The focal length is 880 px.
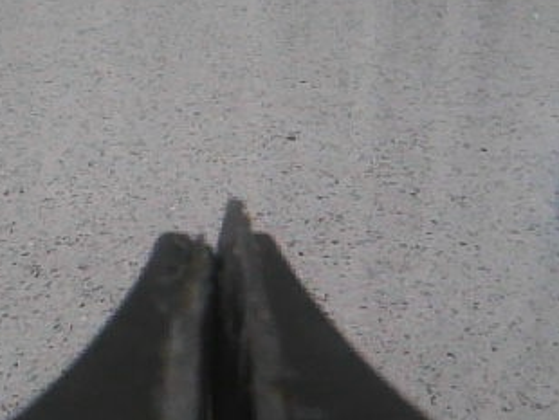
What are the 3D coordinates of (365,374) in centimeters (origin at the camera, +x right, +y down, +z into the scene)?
(0.8, 1.5, 8.8)

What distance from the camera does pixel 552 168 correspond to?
0.449 meters

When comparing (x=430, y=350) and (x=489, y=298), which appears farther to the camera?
(x=489, y=298)

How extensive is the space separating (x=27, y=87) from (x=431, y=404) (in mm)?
303

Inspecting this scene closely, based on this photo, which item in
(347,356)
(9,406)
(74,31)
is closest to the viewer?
(347,356)

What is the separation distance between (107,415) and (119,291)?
0.960 ft

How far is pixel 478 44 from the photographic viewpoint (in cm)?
56.6

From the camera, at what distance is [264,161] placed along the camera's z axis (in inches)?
17.56

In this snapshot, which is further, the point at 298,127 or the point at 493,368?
the point at 298,127

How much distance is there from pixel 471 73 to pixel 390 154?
11.0 centimetres

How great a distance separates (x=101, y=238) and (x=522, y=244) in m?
0.183

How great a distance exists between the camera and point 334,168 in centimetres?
44.3

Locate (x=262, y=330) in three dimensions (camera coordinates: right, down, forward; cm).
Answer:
(-0.2, 1.2, 9.3)

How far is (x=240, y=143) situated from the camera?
18.12 inches

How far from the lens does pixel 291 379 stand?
0.084 metres

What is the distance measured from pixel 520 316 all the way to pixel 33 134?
0.258m

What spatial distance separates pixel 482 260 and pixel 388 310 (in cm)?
5.4

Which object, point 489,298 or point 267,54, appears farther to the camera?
point 267,54

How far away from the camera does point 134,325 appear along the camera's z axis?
9.4 centimetres

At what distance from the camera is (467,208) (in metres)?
0.418

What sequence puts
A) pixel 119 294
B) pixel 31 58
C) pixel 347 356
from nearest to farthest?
pixel 347 356 < pixel 119 294 < pixel 31 58

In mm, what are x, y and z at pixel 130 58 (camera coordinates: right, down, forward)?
(-92, -94, 539)

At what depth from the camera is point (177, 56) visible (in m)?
0.543
